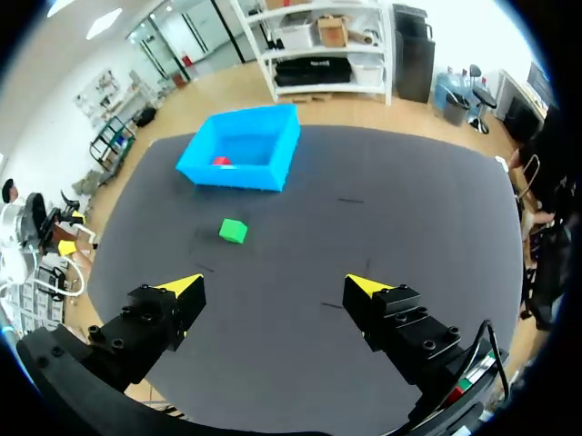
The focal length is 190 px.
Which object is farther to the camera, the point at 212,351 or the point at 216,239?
the point at 216,239

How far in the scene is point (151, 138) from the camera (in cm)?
238.3

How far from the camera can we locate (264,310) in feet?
0.839

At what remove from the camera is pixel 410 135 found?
31.5 centimetres

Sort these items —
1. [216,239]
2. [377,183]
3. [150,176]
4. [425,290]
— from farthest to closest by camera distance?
[150,176] → [216,239] → [377,183] → [425,290]

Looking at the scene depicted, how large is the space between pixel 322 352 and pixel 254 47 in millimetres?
1948

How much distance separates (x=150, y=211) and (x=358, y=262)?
494 mm

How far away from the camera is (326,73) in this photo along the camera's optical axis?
135.0 cm

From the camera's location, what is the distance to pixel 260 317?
252 mm

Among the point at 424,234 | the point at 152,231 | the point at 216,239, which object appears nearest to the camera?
the point at 424,234

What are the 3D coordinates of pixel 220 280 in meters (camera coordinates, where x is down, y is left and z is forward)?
(0.114, 0.100, 0.296)

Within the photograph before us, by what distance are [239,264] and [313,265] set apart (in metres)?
0.118

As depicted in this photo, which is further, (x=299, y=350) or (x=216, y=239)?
(x=216, y=239)

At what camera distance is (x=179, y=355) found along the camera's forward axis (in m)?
0.243

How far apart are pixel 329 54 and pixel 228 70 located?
7.603 feet

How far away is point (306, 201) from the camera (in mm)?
318

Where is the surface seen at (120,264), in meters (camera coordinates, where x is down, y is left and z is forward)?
(0.147, 0.444, 0.381)

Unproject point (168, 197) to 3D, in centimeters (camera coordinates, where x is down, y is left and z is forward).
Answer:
(-3.6, 28.2, 42.6)

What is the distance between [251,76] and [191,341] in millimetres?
3009

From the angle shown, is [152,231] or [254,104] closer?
[152,231]

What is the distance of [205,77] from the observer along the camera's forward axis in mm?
3002

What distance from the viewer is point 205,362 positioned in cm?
23.2

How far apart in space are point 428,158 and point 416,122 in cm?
137.4
